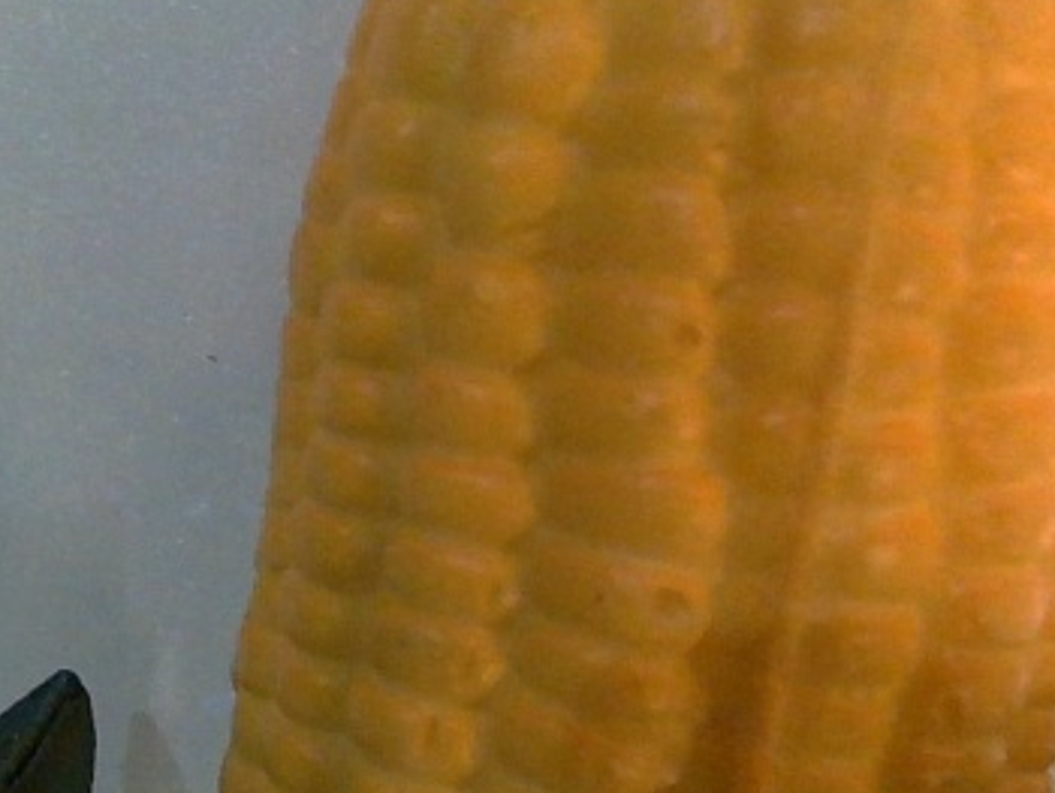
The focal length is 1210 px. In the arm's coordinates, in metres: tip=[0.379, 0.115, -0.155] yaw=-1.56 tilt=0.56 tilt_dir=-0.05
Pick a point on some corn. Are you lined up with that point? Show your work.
Corn: pixel (724, 508)
Where the gripper would land: (577, 729)
Offset right in the picture ~ 0.001 m
Offset up in the picture ~ 0.019 m
Picture right, in the arm's axes = (cos(yaw), sin(yaw)) = (cos(-1.56), sin(-1.56)) = (0.011, -1.000)
Picture up, in the arm's axes = (-sin(yaw), cos(yaw)) = (1.000, 0.011)
Move = offset right * picture right + offset up * picture up = 0.001 * (0.011, -1.000) + 0.019 * (1.000, 0.011) = (0.019, -0.001) m
Target = tip + move = (0.379, 0.115) + (0.019, -0.001) = (0.398, 0.114) m
Distance to move = sqrt(0.019**2 + (-0.001)**2) = 0.019 m
Lined up (within 0.02 m)? 0.019 < 0.02, so yes
